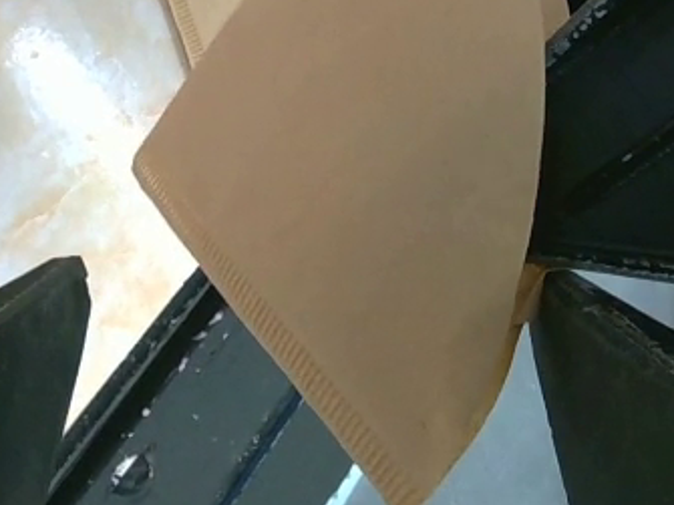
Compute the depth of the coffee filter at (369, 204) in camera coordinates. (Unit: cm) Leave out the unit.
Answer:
14.6
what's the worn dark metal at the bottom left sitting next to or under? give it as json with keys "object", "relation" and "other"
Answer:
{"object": "worn dark metal piece", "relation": "partly under", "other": "brown paper filter"}
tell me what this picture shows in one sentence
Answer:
a close-up of a brown paper filter with a crimped edge, in front of some scuffed black metal parts, with a shiny pale surface behind and dark gripper fingers at the sides.
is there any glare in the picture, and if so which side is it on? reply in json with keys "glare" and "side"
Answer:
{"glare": true, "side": "upper left"}
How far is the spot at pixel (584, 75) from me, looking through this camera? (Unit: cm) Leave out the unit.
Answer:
13.2
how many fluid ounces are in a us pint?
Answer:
16 fluid ounces
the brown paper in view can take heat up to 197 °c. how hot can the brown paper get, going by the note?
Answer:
197 °c
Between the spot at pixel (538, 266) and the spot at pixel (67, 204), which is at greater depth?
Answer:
spot at pixel (67, 204)
